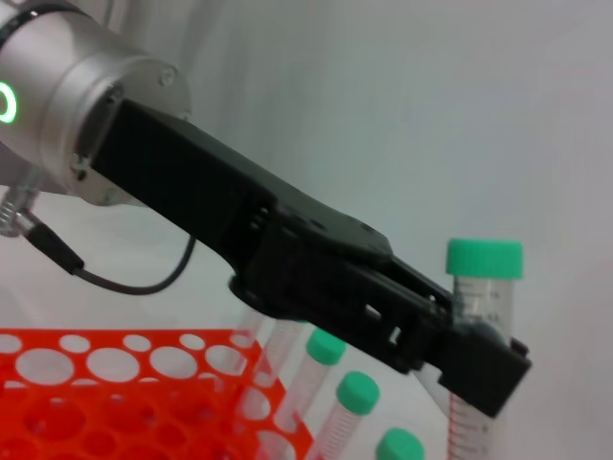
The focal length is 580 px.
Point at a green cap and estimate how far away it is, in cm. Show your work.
Pixel: (358, 393)
Edges: (341, 383), (375, 404)
Apparent size = √((375 − 341)² + (404 − 383)²) = 40 px
Physical size ≈ 2.0 cm
Distance = focal length × physical size / apparent size = 580 × 2.0 / 40 = 29.0 cm
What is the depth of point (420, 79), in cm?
59.9
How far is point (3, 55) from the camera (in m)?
0.174
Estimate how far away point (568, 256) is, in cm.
45.1
